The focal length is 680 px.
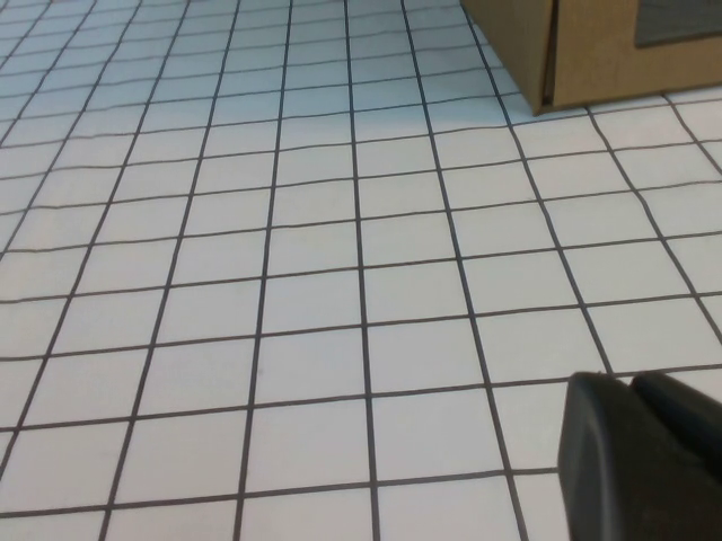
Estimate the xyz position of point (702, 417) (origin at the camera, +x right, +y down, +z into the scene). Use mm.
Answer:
(46, 19, 95)

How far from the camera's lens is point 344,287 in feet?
0.977

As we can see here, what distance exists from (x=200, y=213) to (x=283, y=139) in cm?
7.7

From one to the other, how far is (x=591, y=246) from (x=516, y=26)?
6.43 inches

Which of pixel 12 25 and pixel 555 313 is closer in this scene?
pixel 555 313

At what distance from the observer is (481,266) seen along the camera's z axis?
29.8 centimetres

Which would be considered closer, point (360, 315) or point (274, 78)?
point (360, 315)

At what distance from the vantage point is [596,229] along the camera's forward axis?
308 mm

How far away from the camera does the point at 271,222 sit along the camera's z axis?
0.340 metres

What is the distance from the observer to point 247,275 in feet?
1.024

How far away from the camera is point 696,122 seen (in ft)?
1.187

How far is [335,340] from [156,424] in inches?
2.92

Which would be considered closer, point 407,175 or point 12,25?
point 407,175

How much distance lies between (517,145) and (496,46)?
10.8 centimetres

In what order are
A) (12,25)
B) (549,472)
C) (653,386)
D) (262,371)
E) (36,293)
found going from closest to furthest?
(653,386)
(549,472)
(262,371)
(36,293)
(12,25)

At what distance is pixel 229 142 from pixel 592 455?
352mm

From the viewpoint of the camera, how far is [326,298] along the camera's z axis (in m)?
0.294

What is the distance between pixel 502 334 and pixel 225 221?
0.155 metres

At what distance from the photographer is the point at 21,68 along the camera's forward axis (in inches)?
20.71

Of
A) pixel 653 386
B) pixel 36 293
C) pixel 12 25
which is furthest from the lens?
pixel 12 25

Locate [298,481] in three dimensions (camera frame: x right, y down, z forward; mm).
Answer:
(-22, 68, 229)

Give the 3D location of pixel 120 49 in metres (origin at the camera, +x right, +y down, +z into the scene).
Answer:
(-0.187, -0.176, 0.532)

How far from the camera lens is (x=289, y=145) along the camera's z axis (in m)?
0.394
